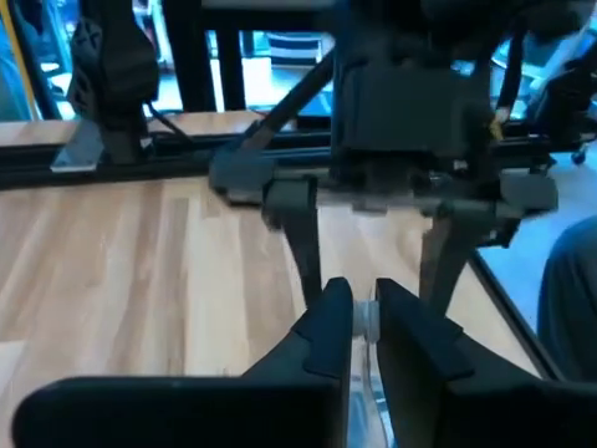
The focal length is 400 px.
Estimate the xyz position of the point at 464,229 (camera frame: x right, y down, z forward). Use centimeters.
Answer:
(8.5, 0.3, 20.3)

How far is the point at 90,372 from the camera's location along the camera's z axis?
1.054 feet

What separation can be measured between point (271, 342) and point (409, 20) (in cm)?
26.2

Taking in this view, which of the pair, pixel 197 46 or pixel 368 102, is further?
pixel 197 46

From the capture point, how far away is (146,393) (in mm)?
36

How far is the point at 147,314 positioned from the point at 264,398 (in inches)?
14.29

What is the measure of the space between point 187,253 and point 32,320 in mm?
145

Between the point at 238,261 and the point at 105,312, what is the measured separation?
130mm

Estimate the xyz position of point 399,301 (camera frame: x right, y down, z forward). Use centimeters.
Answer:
(2.2, 1.7, 8.7)

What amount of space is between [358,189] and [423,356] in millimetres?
153

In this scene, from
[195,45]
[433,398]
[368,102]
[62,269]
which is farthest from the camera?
[195,45]

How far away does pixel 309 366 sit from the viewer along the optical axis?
61 mm

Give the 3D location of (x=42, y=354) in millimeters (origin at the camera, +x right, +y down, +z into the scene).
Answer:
(-209, 107, 334)

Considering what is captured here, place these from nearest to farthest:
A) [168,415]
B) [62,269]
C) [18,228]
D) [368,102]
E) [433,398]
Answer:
[168,415], [433,398], [368,102], [62,269], [18,228]

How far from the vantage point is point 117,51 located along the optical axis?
41.9 cm

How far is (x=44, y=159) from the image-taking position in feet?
1.728

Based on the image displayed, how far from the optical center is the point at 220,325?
1.172ft

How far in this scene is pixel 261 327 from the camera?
0.356 metres

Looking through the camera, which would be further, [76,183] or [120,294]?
[76,183]

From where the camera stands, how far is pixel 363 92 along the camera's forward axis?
16.8cm

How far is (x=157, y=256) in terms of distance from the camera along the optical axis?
1.386 ft

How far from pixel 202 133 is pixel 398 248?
13.46 inches

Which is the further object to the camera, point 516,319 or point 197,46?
point 197,46
